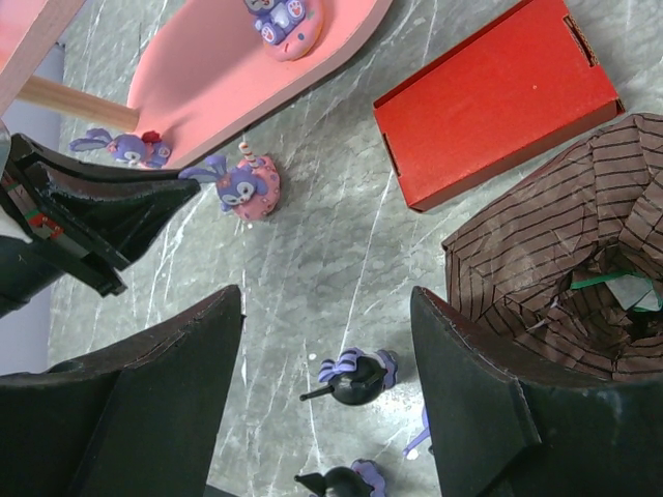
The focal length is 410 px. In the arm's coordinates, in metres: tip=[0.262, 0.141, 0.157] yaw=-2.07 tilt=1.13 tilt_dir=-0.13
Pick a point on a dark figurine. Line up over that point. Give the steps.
Dark figurine: pixel (357, 377)
Spot straight below the gripper: (473, 298)
Offset right in the picture ~ -0.056 m
Offset up in the picture ~ -0.049 m
Picture right, in the arm's axes = (cos(yaw), sin(yaw)) = (cos(-2.07), sin(-2.07)) = (-0.479, -0.878)
Picture up, in the arm's axes = (-sin(yaw), cos(yaw)) = (0.878, -0.479)
Move = offset right * picture right + offset up * picture up = -0.056 * (-0.479, -0.878) + (-0.049) * (0.878, -0.479) = (-0.016, 0.073) m
Target = tip + move = (0.262, 0.141) + (-0.016, 0.073) = (0.246, 0.214) m
Distance to move = sqrt((-0.016)**2 + 0.073**2) = 0.075 m
Lined up before the move (within 0.02 m)? 0.075 >= 0.02, so no
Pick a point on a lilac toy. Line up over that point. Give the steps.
Lilac toy: pixel (146, 150)
Spot straight below the gripper: (473, 298)
Offset right in the picture ~ -0.316 m
Offset up in the picture ~ 0.155 m
Picture right, in the arm's axes = (cos(yaw), sin(yaw)) = (cos(-2.07), sin(-2.07)) = (-0.479, -0.878)
Picture up, in the arm's axes = (-sin(yaw), cos(yaw)) = (0.878, -0.479)
Move = offset right * picture right + offset up * picture up = -0.316 * (-0.479, -0.878) + 0.155 * (0.878, -0.479) = (0.287, 0.203) m
Target = tip + move = (0.262, 0.141) + (0.287, 0.203) = (0.549, 0.344) m
Distance to move = sqrt(0.287**2 + 0.203**2) = 0.352 m
Lined up before the move (within 0.02 m)? 0.352 >= 0.02, so no
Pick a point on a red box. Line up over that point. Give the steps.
Red box: pixel (523, 87)
Spot straight below the gripper: (473, 298)
Offset right in the picture ~ 0.045 m
Offset up in the picture ~ 0.119 m
Picture right, in the arm's axes = (cos(yaw), sin(yaw)) = (cos(-2.07), sin(-2.07)) = (-0.479, -0.878)
Picture up, in the arm's axes = (-sin(yaw), cos(yaw)) = (0.878, -0.479)
Move = offset right * picture right + offset up * picture up = 0.045 * (-0.479, -0.878) + 0.119 * (0.878, -0.479) = (0.083, -0.097) m
Target = tip + move = (0.262, 0.141) + (0.083, -0.097) = (0.345, 0.044) m
Distance to move = sqrt(0.083**2 + (-0.097)**2) = 0.128 m
Lined up before the move (within 0.02 m)? 0.128 >= 0.02, so no
